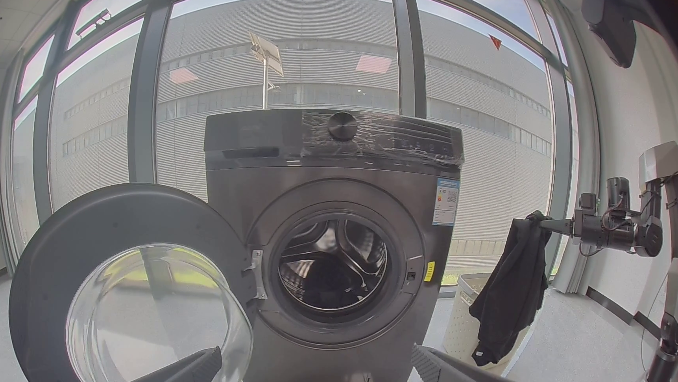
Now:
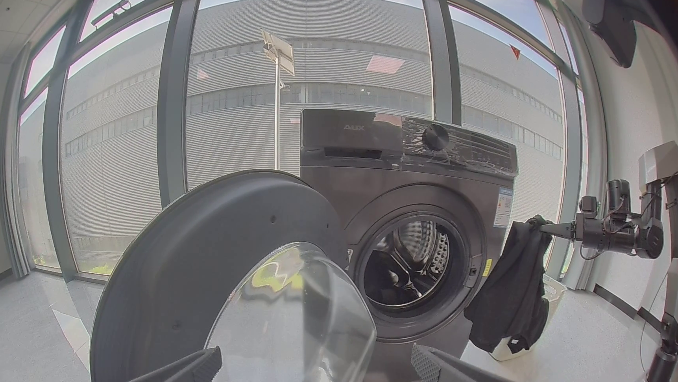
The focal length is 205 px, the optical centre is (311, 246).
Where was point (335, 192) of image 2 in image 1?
[238, 193]
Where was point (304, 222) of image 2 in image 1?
[160, 225]
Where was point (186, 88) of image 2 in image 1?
[157, 94]
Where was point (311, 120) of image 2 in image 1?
[213, 123]
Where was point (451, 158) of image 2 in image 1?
[363, 148]
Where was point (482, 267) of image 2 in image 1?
[422, 270]
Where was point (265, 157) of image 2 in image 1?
hidden
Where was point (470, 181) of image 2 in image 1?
[395, 173]
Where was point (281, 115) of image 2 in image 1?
hidden
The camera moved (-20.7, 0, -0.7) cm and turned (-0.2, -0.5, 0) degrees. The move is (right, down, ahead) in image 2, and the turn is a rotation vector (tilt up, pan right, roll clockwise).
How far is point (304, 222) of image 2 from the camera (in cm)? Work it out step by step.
Same point in image 1: (160, 225)
Lens distortion: too large to triangulate
Estimated depth ≈ 26.2 cm
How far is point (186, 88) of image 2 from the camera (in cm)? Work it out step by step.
Same point in image 1: (157, 94)
Lens distortion: too large to triangulate
Estimated depth ≈ 87.6 cm
